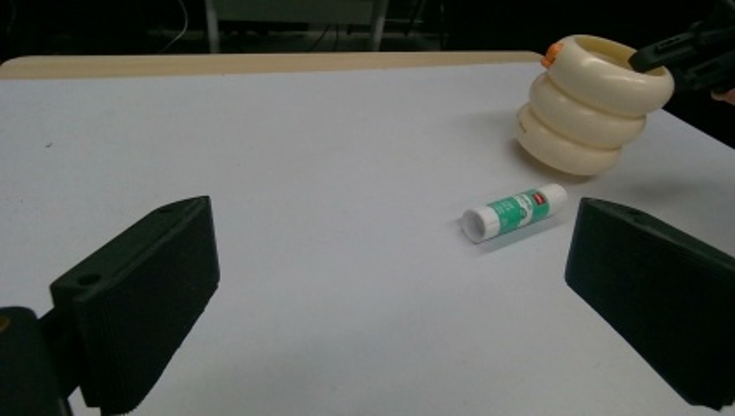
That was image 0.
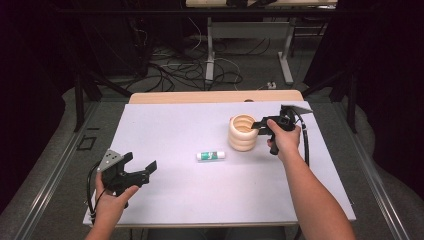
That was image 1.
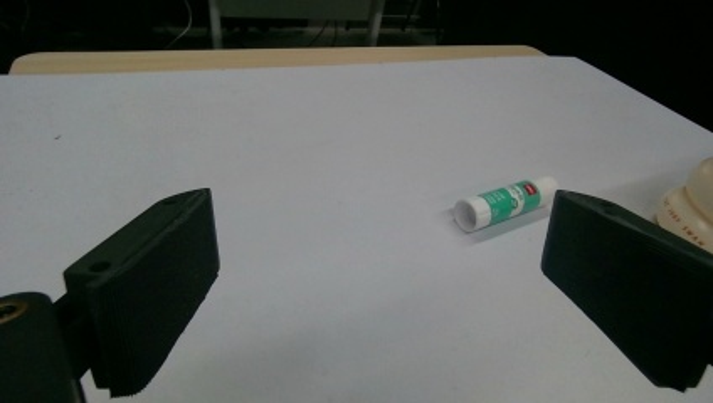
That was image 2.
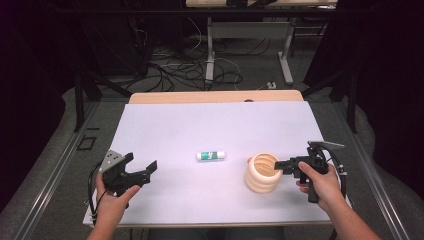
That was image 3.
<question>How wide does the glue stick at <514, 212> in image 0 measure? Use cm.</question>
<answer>2.5 cm</answer>
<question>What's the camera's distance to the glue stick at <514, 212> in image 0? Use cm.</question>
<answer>28.4 cm</answer>
